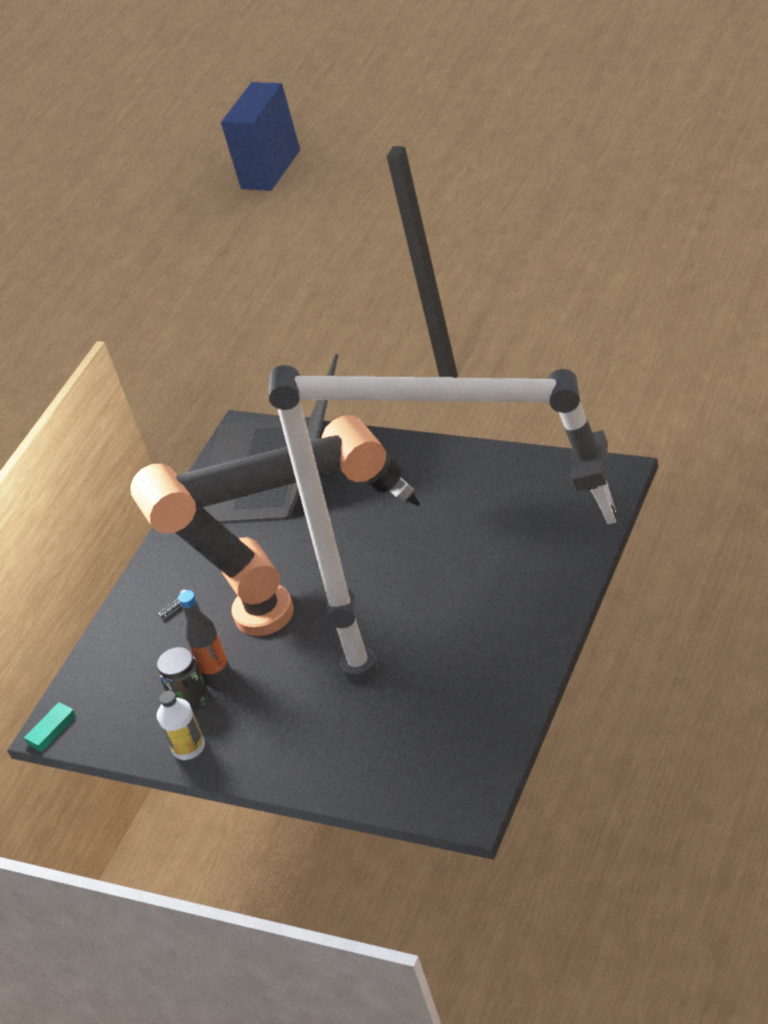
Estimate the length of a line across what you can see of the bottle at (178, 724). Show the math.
True span: about 6.4 cm
Opposite edges: (163, 731), (194, 718)
Span in the image = sqrt((194 - 163)^2 + (731 - 718)^2) = 34 px
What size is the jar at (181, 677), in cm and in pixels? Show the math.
True span: about 12.7 cm
Opposite edges: (170, 650), (194, 709)
Span in the image = sqrt((194 - 170)^2 + (709 - 650)^2) = 64 px
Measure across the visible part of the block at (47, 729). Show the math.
True span: about 10.5 cm
Opposite edges: (31, 746), (68, 708)
Span in the image = sqrt((68 - 31)^2 + (746 - 708)^2) = 53 px
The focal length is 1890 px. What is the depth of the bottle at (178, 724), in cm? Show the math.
Depth = focal length * true span / span in the image = 1890 * 6.4 / 34 = 355.8 cm
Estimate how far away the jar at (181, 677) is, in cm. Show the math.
Depth = focal length * true span / span in the image = 1890 * 12.7 / 64 = 375.0 cm
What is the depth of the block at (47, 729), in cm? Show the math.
Depth = focal length * true span / span in the image = 1890 * 10.5 / 53 = 374.4 cm
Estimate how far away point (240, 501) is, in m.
4.116
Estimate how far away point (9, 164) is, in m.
7.334
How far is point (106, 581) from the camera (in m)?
4.534
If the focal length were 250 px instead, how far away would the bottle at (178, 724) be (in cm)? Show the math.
Depth = focal length * true span / span in the image = 250 * 6.4 / 34 = 47.1 cm
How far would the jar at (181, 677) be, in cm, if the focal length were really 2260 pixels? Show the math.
Depth = focal length * true span / span in the image = 2260 * 12.7 / 64 = 448.5 cm
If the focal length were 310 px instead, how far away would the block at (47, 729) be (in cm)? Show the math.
Depth = focal length * true span / span in the image = 310 * 10.5 / 53 = 61.4 cm
